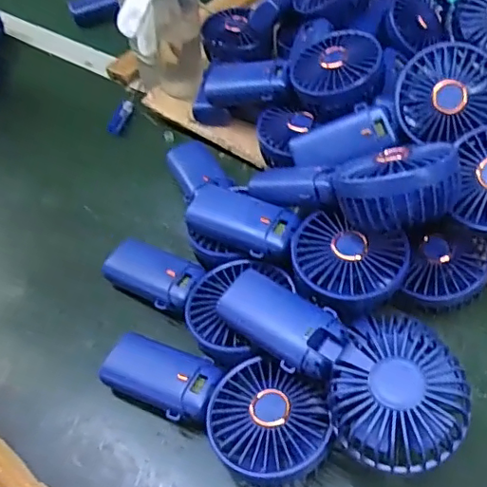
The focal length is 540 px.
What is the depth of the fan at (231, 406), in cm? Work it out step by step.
Endpoints: (127, 333), (317, 469)
Real span ≈ 17.0 cm
Span in the image = √((317 - 127)² + (469 - 333)²) = 234 px
Distance from the camera = focal length · real span / span in the image = 540 · 17.0 / 234 = 39.2 cm
